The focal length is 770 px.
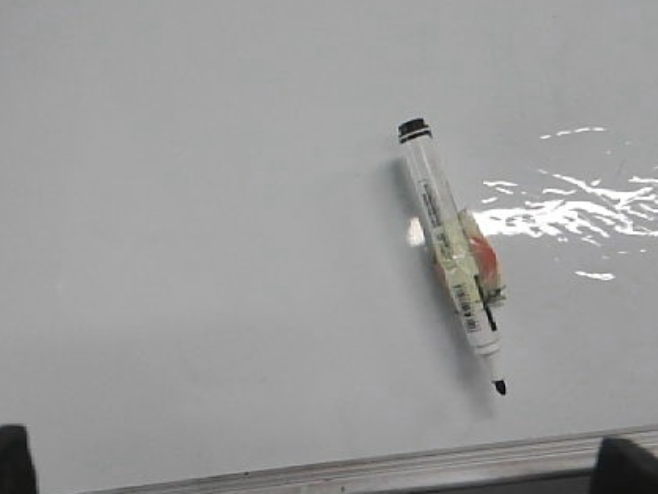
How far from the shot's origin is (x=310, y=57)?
15.72 inches

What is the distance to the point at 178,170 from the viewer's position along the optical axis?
0.400 meters

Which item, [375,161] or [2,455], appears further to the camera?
[375,161]

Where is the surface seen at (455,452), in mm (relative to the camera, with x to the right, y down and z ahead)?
(63, 102, 385)

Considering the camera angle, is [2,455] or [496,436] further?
[496,436]

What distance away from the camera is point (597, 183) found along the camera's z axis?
0.387 meters

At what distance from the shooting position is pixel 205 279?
0.395m

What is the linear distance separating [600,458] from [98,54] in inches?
14.23

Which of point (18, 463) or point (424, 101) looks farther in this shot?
point (424, 101)

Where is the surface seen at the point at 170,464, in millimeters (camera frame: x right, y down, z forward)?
(-80, 111, 390)

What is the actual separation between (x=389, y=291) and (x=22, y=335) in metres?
0.190

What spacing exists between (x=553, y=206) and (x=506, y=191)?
0.95 inches

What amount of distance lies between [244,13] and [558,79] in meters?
0.161

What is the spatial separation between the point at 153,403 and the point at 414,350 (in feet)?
0.444

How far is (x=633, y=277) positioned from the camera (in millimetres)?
384

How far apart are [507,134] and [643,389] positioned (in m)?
0.141

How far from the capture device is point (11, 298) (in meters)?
0.399

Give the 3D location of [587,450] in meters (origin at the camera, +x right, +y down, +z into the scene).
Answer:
(0.036, 0.028, 0.107)

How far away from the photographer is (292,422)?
0.389 meters

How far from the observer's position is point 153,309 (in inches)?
15.57

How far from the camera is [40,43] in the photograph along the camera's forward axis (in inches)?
16.06
